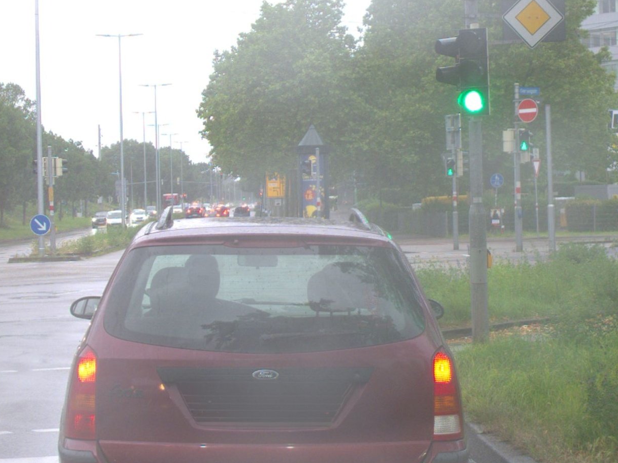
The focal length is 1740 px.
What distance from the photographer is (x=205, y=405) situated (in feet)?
20.6

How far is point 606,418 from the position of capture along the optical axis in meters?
9.65

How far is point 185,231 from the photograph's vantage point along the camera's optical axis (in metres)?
6.49

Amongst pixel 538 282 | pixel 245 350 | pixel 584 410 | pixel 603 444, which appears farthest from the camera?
pixel 538 282

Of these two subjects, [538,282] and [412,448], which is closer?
[412,448]

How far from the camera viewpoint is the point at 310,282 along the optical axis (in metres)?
6.49

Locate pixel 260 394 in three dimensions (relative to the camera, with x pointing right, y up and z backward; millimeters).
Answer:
(-180, -599, -6426)

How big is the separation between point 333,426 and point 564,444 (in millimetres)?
3590

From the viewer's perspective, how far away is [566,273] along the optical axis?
24631 millimetres

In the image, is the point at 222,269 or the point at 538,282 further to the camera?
the point at 538,282

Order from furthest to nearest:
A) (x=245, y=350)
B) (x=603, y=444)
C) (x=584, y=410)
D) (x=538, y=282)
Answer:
(x=538, y=282)
(x=584, y=410)
(x=603, y=444)
(x=245, y=350)

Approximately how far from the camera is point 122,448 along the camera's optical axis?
21.0ft

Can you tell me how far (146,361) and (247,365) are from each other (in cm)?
37

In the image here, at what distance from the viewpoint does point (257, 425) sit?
21.1 feet

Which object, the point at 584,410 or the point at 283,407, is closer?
the point at 283,407

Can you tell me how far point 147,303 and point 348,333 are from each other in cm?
76

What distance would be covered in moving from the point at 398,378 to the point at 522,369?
6.40m

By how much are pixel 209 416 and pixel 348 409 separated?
519 millimetres

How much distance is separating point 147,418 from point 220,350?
370 millimetres

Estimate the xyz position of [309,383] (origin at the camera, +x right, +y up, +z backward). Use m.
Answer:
(0.00, -0.56, -6.45)

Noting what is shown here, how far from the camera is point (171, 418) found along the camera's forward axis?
21.0ft

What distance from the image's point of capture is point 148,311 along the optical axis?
650 centimetres

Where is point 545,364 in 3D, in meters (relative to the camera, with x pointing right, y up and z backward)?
(1.73, -0.97, -12.79)
